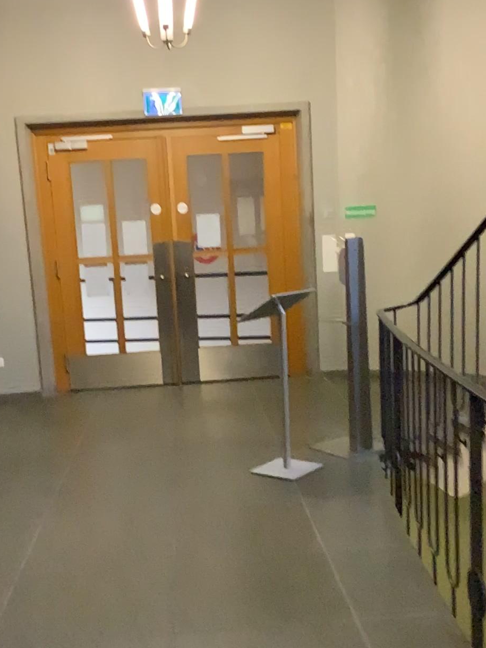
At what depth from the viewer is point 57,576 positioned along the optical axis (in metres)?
3.65

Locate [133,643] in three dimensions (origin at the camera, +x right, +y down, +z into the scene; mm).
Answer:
(-400, 1165, 3025)

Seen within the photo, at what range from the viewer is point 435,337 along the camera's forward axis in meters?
4.85

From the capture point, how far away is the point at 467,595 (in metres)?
2.94

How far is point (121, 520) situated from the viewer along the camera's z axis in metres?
4.31

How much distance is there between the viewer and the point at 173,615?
3.23m

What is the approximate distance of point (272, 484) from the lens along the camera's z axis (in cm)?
480

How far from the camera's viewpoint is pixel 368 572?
3.55 metres

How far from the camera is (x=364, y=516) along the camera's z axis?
4243 millimetres

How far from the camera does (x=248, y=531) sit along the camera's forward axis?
13.4ft
